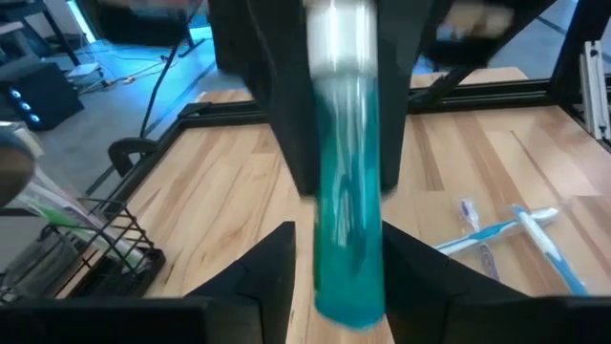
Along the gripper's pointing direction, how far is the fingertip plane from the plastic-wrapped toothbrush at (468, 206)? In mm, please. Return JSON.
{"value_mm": 248}
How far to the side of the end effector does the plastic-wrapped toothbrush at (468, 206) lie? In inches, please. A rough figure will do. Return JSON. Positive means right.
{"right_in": 7}
